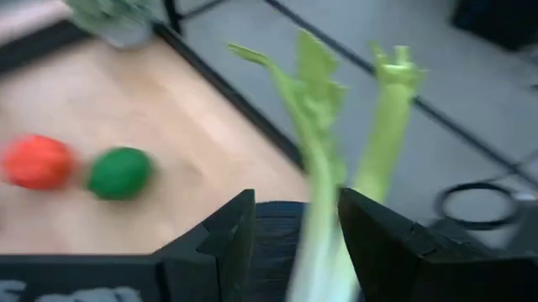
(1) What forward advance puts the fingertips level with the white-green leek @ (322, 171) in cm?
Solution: 9.4 cm forward.
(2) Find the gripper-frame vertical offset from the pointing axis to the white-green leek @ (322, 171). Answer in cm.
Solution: Move 3.1 cm down.
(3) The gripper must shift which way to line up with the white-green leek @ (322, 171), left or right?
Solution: Right, I think.
